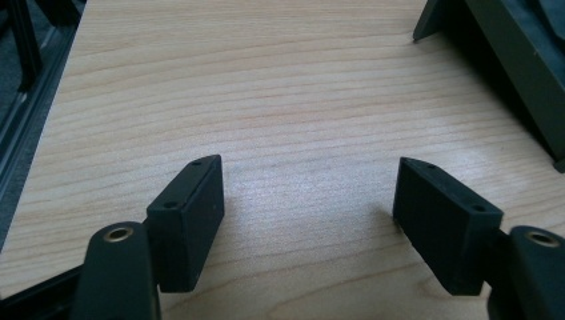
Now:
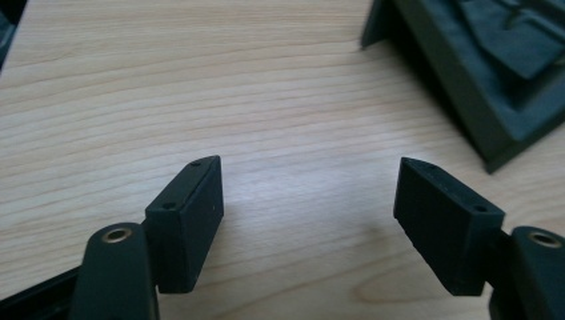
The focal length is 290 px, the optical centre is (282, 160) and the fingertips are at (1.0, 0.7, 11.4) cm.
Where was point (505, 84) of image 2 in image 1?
out of view
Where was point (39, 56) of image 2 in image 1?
[100, 46]
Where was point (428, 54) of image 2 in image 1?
[492, 44]
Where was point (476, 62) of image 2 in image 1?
[550, 51]
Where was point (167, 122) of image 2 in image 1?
[221, 110]
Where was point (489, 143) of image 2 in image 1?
[559, 138]
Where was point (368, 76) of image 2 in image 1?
[423, 69]
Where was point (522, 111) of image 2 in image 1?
out of view
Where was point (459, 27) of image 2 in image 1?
[530, 15]
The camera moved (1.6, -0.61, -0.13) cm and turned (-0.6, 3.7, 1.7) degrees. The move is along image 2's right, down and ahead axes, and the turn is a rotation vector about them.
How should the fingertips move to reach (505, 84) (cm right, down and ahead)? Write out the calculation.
In image 1: out of view, so can't triangulate
Depth ≈ 12.1 cm
Right of the camera = (x - centre x) * depth / focal length = (505 - 282) * 12.1 / 290 = 9.3 cm
Down from the camera = (y - centre y) * depth / focal length = (84 - 160) * 12.1 / 290 = -3.2 cm
From the fingertips = (right, down, depth) - fingertips = (9.3, -3.2, 12.1) - (1.0, 0.7, 11.4) = (8.3, -3.9, 0.7) cm
Between the fingers? no
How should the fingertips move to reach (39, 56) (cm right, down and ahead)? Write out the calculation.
In image 1: (100, 46)
Lens distortion: small
Without the rotation = (100, 46) rotated by (0.6, -3.7, -1.7) degrees = (68, 43)
Parallax in x = 68 - 39 = 29 px
Pixels from centre = 68 - 282 = -214 px
Depth = (focal length * move right - pixels from centre * move ahead) / parallax = (290 * 1.6 - (-214) * (-0.13)) / 29 = (464 - 27.82) / 29 = 436.18 / 29 = 15.0 cm
Right of the camera = (x - centre x) * depth / focal length = (39 - 282) * 15.0 / 290 = -12.6 cm
Down from the camera = (y - centre y) * depth / focal length = (56 - 160) * 15.0 / 290 = -5.4 cm
From the fingertips = (right, down, depth) - fingertips = (-12.6, -5.4, 15.0) - (1.0, 0.7, 11.4) = (-13.6, -6.1, 3.6) cm
Between the fingers? no
